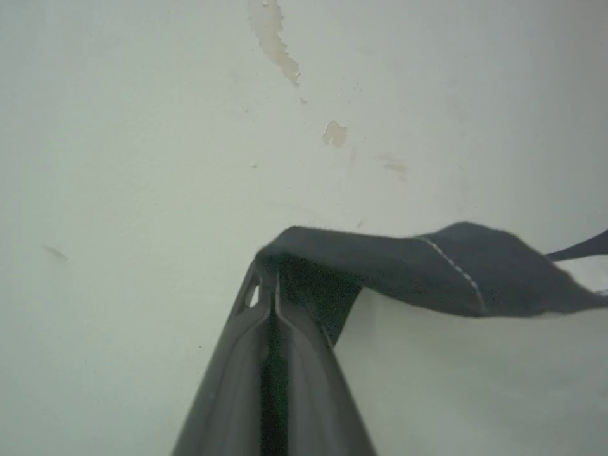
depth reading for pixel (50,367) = 5.5 in
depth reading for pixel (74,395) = 5.8 in
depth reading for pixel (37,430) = 5.7 in
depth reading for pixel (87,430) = 6.1 in
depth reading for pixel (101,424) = 6.1 in
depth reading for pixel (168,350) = 6.1 in
